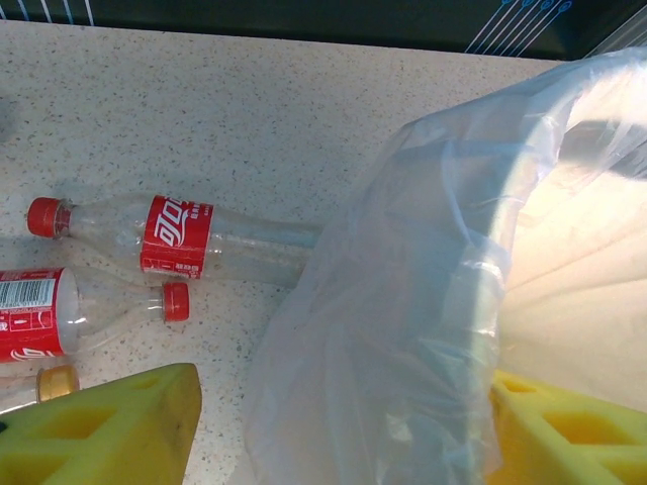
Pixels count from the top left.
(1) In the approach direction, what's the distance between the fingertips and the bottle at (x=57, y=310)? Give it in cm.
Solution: 13.3
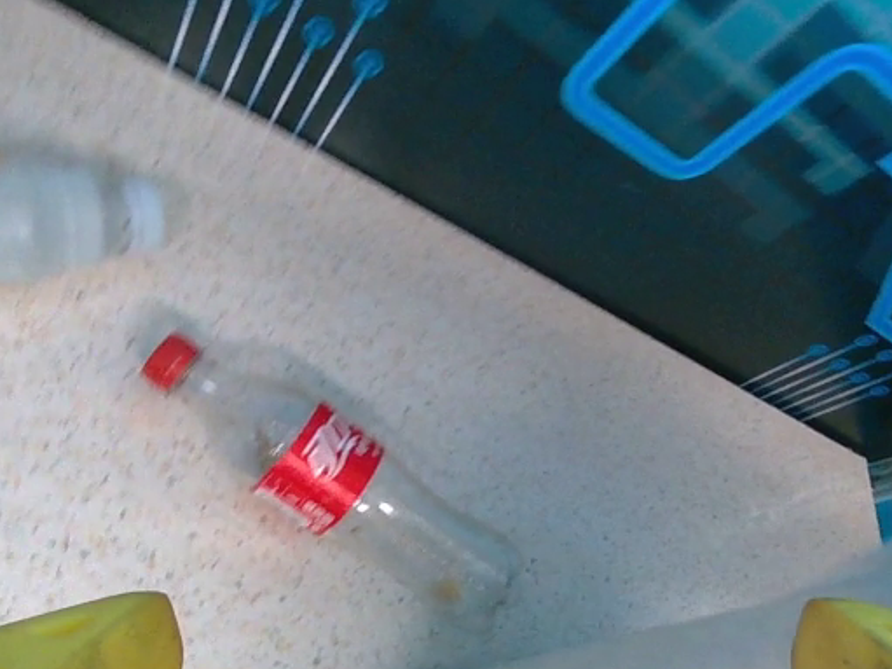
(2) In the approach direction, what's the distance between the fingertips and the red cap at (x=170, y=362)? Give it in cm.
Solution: 24.3
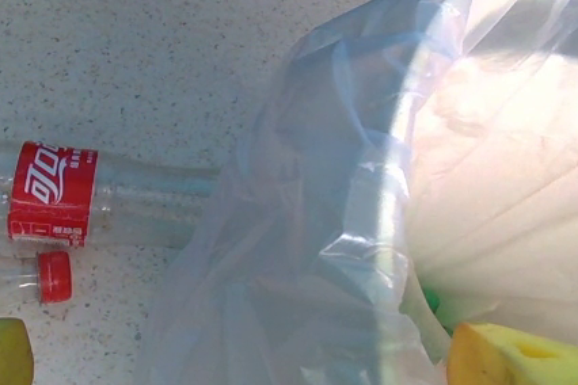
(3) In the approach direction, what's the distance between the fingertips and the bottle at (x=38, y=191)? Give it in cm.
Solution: 19.4
